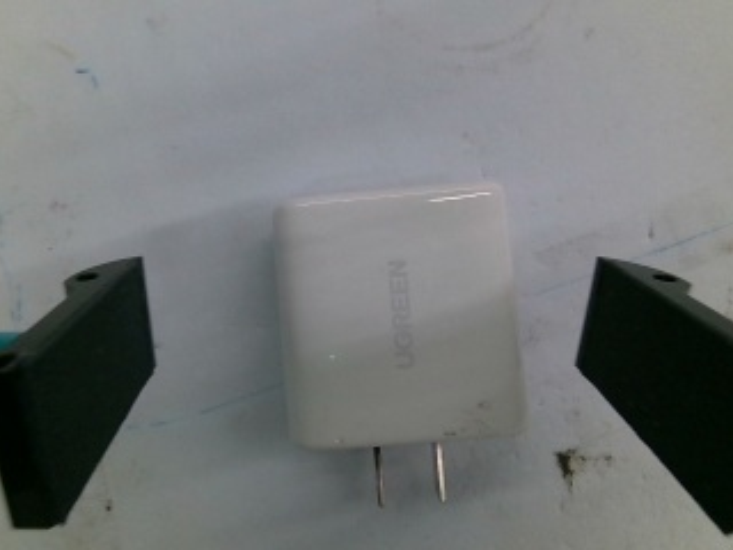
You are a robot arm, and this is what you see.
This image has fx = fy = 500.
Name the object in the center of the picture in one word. Charger
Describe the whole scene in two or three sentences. A white UGREEN wall charger with two metal prongs lies on a scuffed, pale surface marked with stains and faint blue lines. Two black gripper fingers reach in from the left and right edges, one on either side of the charger.
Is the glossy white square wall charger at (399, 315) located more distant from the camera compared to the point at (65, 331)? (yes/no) yes
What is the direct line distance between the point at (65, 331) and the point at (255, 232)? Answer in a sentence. I get 59 mm.
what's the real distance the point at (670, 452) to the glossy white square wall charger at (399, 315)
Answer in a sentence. The distance is about 48 mm.
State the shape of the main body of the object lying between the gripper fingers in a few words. Square with rounded corners
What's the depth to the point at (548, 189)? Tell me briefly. About 126 mm.
